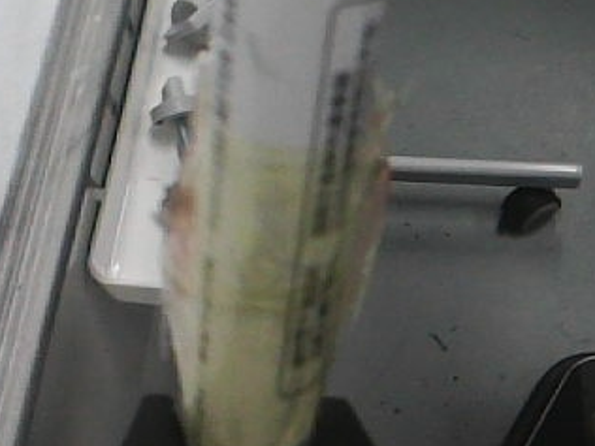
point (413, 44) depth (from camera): 1.33m
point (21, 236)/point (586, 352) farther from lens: point (586, 352)
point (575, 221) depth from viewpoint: 1.20m
